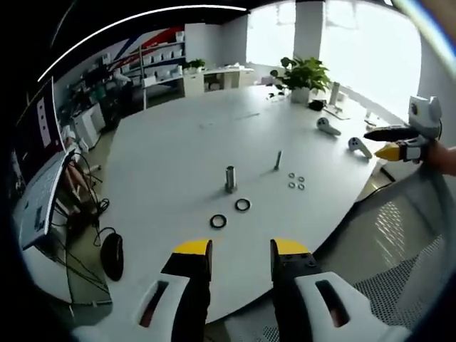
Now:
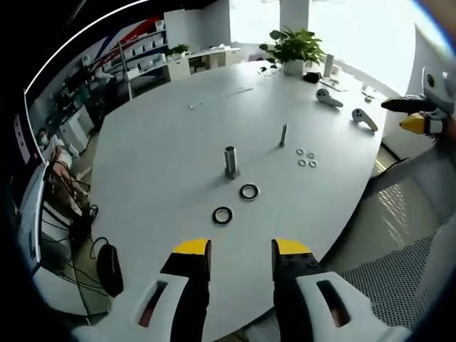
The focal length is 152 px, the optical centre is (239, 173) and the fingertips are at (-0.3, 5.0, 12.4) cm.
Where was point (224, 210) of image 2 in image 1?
[219, 217]
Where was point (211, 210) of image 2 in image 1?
[209, 216]
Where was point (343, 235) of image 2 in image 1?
[320, 252]
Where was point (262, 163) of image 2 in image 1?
[257, 182]
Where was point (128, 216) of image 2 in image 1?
[136, 215]
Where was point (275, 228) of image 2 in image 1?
[264, 236]
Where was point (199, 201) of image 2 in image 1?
[198, 210]
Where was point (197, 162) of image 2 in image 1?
[201, 176]
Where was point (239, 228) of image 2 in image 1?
[233, 233]
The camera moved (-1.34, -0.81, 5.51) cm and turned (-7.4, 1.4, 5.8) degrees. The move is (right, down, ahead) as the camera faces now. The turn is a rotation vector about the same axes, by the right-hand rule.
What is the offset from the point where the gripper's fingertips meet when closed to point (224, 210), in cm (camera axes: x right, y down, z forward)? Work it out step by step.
Match in image 1: (219, 217)
Lens distortion: too large to triangulate
Estimated depth ≈ 24.8 cm
Right of the camera ≈ -2.7 cm
Down from the camera ≈ 6.2 cm
From the fingertips = (right, down, depth) − fingertips = (-2.7, 6.2, 24.8) − (-0.3, 5.0, 12.4) = (-2.4, 1.2, 12.4) cm
Between the fingers? no
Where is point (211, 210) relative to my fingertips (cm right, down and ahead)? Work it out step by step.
Match in image 1: (209, 216)
Lens distortion: small
Corrected for the turn = (209, 216) rotated by (7.4, -1.4, -5.8) degrees = (209, 199)
Parallax in y = 199 − 210 = -11 px
Pixels from centre = 199 − 173 = 26 px
Depth = (focal length × move down − pixels from centre × move ahead) / parallax = (152 × (-0.81) − 26 × 5.51) / (-11) = (-123.12 − 143.26) / (-11) = -266.38 / (-11) = 24.2 cm
Right of the camera ≈ -4.7 cm
Down from the camera ≈ 6.0 cm
From the fingertips = (right, down, depth) − fingertips = (-4.7, 6.0, 24.2) − (-0.3, 5.0, 12.4) = (-4.4, 1.0, 11.8) cm
Between the fingers? no
